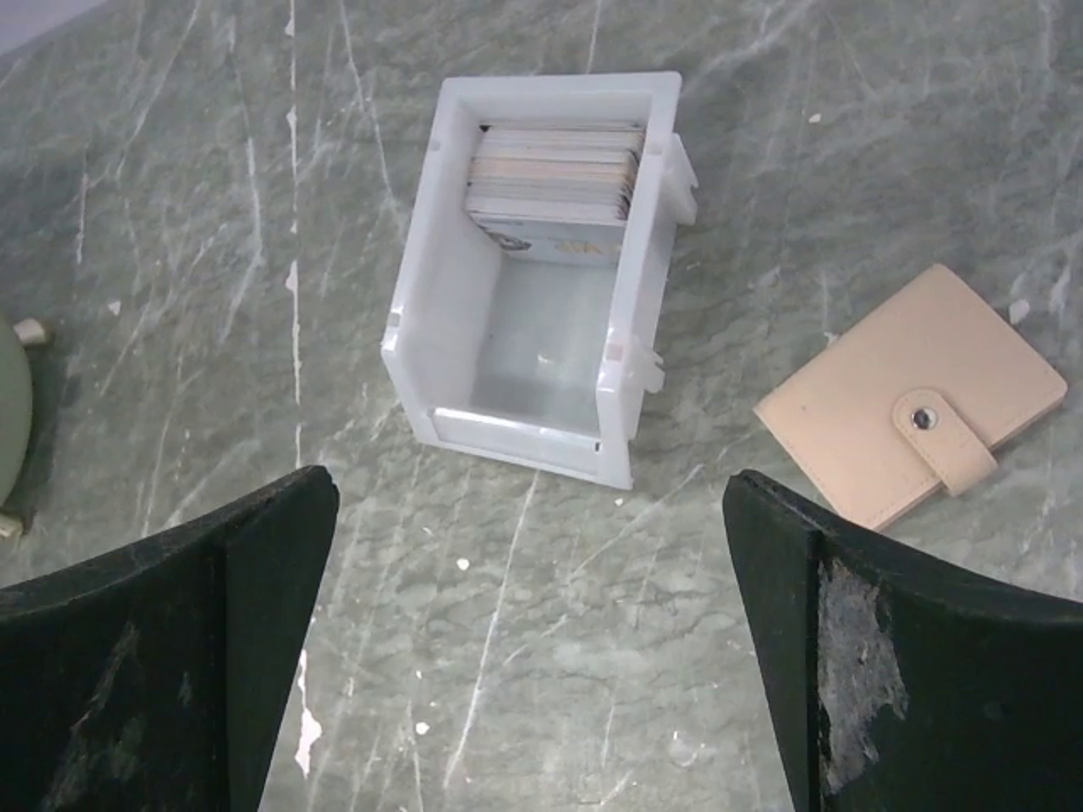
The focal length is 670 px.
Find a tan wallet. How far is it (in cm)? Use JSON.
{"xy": [897, 415], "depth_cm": 28.7}
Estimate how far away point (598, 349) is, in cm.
36.1
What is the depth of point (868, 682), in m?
0.08
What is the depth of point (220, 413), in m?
0.46
